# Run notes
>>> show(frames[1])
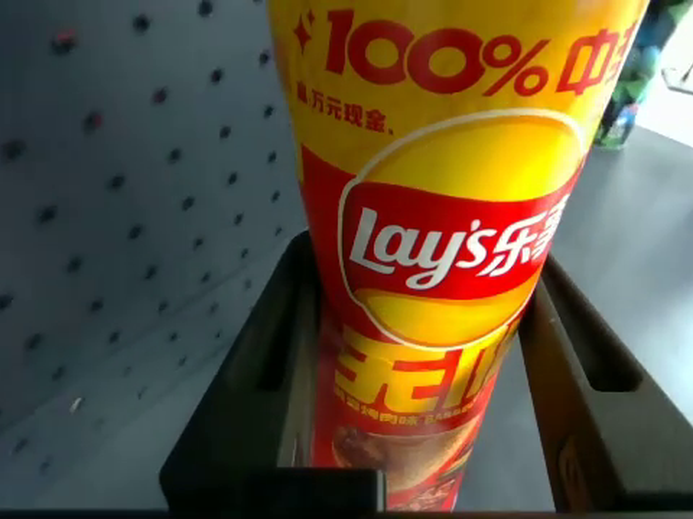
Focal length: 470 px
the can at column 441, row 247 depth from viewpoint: 7.3 centimetres
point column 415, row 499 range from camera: 12.7 centimetres
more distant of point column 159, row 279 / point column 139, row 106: point column 159, row 279
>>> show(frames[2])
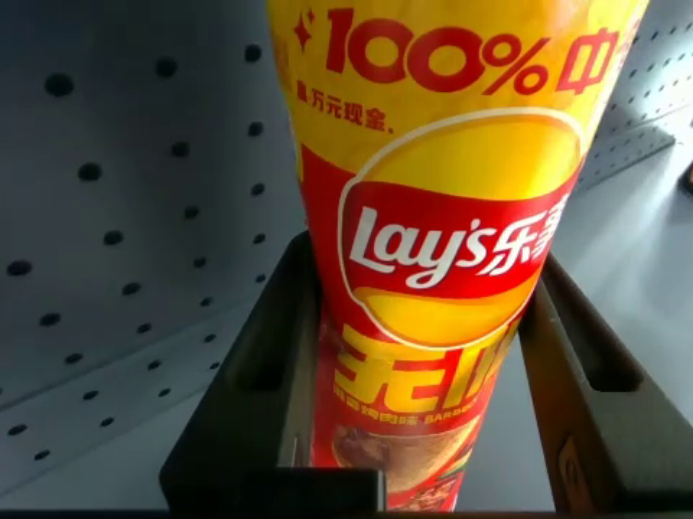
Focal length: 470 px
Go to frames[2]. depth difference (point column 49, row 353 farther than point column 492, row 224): 12.3 centimetres
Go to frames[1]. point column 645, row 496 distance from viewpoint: 5.8 centimetres
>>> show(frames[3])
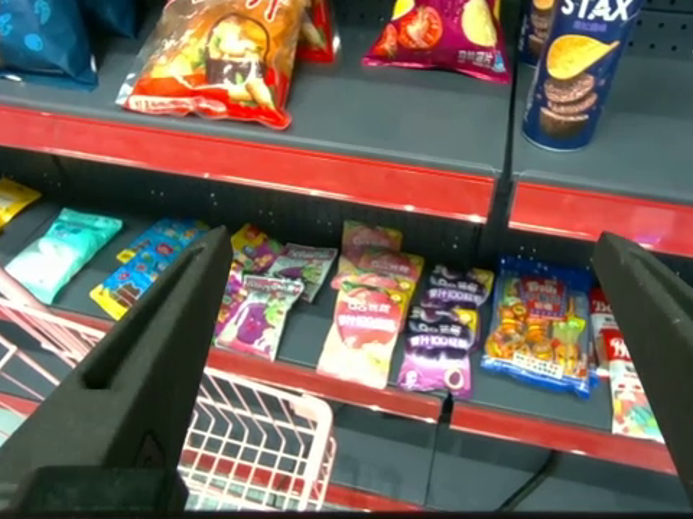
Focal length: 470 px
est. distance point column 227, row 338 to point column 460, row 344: 36.8 centimetres
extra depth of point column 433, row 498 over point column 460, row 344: 26.1 centimetres
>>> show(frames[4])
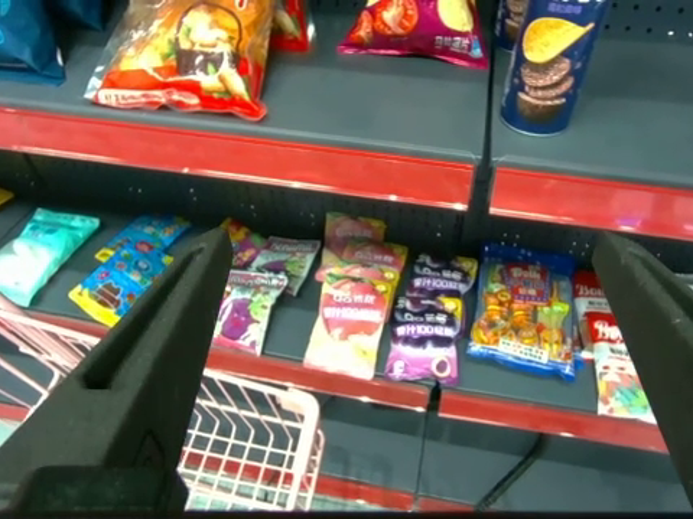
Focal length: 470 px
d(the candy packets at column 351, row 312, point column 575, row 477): 66.9 centimetres
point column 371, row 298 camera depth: 76.1 centimetres
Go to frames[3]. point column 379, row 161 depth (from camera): 42.1 centimetres
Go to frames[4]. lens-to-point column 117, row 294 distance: 81.2 centimetres
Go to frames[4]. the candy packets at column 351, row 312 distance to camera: 75.5 centimetres
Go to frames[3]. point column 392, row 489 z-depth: 101.4 centimetres
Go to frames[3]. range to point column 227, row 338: 76.2 centimetres
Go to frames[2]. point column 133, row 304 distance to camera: 20.0 centimetres
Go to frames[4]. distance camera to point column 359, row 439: 106.5 centimetres
